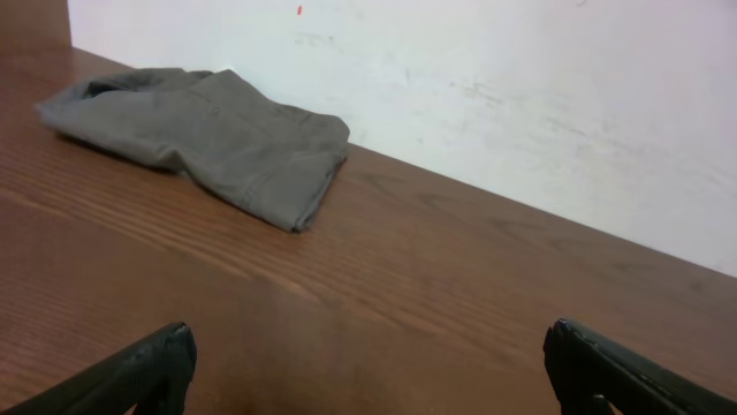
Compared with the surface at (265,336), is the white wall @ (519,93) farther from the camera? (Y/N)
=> Y
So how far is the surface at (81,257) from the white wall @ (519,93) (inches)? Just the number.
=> 21.4
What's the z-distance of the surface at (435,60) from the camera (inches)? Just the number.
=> 20.9
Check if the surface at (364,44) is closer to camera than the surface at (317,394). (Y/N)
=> N
